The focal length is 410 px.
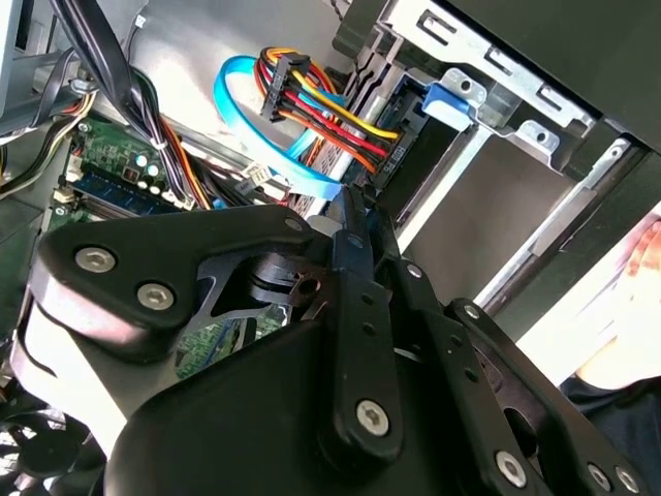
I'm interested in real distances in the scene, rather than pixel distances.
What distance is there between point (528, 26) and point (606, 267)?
12.99 inches

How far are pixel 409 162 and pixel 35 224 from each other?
0.31m

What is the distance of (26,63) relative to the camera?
19.9 centimetres

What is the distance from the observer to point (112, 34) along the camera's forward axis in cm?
16.4

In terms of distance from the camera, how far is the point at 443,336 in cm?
9.3

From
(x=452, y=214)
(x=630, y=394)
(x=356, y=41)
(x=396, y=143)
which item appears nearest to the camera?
(x=356, y=41)

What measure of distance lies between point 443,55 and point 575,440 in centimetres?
10.9

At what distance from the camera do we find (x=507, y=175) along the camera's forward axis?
0.731 ft

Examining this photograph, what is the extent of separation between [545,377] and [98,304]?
100 millimetres

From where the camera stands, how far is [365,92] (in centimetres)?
19.0

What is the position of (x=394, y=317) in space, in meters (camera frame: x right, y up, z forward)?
(0.017, -0.019, 0.110)

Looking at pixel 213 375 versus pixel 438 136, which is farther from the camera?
pixel 438 136

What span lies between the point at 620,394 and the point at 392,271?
541 mm

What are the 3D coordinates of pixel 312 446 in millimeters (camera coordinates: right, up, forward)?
(-3, -31, 64)

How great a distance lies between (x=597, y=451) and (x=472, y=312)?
0.141ft

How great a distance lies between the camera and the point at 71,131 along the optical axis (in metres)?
0.28

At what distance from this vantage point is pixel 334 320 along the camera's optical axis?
8.5cm

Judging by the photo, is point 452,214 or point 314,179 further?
point 452,214

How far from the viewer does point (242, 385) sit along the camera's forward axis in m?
0.07

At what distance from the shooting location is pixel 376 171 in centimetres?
15.7

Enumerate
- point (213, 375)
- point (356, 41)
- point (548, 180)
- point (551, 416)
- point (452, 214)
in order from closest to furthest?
point (213, 375) → point (551, 416) → point (356, 41) → point (548, 180) → point (452, 214)

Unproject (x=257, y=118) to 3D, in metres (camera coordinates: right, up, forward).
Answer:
(-0.052, 0.093, 0.297)

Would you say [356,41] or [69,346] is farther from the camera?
[356,41]
